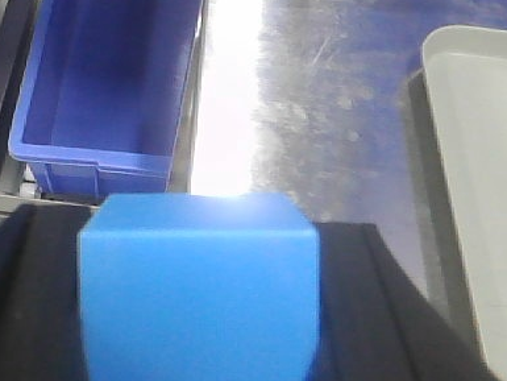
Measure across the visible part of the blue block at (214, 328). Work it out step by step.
True span ≈ 3.2 cm
Edges: (83, 330), (318, 328)
Apparent span = √((318 − 83)² + (330 − 328)²) = 235 px
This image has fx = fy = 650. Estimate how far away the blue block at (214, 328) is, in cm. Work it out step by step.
Distance from the camera = focal length × true span / apparent span = 650 × 3.2 / 235 = 8.9 cm
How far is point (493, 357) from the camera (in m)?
0.30
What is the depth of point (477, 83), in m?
0.40
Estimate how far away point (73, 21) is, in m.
1.10
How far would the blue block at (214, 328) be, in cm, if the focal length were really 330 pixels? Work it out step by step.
Distance from the camera = focal length × true span / apparent span = 330 × 3.2 / 235 = 4.5 cm
